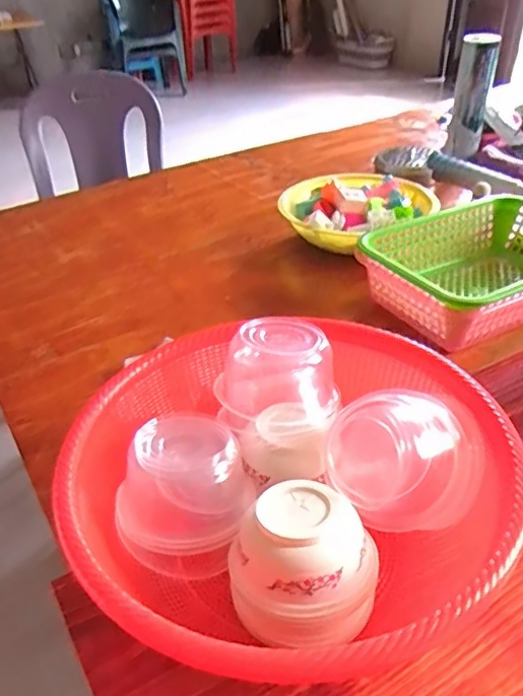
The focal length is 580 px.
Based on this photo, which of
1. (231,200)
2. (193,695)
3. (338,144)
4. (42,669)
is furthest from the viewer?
(338,144)

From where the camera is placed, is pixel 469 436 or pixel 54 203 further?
pixel 54 203

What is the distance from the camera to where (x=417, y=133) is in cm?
154.2

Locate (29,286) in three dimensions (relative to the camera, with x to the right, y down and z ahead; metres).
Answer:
(-0.370, -0.097, 0.923)

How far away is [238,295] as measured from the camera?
2.842ft

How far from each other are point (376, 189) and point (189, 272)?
0.344 m

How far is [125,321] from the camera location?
0.826 metres

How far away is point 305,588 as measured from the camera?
0.393m

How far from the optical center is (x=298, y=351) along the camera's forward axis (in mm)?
504

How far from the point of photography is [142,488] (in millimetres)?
465

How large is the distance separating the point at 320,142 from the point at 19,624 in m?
1.247

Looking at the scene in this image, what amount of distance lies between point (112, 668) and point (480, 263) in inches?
29.72

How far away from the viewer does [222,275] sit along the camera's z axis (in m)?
0.923

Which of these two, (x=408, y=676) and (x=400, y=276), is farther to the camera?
(x=400, y=276)

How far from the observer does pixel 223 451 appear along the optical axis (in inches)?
17.84

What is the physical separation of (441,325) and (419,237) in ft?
0.614

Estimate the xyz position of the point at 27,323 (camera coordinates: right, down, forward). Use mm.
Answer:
(-341, -36, 838)

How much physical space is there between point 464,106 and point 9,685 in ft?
4.521

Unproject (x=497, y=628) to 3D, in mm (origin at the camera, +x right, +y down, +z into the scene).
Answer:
(183, 218, 439)

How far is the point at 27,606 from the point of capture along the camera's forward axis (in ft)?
3.284

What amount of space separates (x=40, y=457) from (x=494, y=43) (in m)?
1.109

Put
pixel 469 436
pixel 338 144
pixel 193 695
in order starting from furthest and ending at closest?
pixel 338 144 → pixel 469 436 → pixel 193 695

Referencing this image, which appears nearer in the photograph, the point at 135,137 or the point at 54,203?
the point at 54,203
